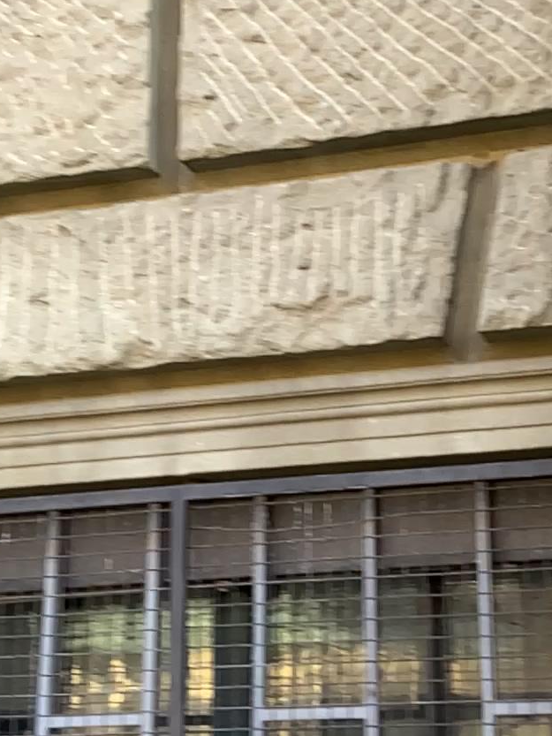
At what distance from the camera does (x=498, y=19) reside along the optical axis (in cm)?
224

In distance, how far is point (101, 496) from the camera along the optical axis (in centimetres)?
245

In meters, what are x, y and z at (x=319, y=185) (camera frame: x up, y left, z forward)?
(0.30, -0.07, 2.33)

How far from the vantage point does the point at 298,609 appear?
7.66ft

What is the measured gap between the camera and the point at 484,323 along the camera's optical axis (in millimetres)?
2169

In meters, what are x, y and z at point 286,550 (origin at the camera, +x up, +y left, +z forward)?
(-0.31, -0.02, 2.38)

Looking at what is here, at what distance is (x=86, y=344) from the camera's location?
7.83 feet

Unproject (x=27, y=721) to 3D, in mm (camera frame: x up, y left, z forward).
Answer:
(-590, 411, 2407)

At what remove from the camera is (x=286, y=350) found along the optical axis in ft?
7.46

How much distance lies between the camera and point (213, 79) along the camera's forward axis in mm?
2417

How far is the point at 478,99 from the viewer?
2223mm

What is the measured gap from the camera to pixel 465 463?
224cm
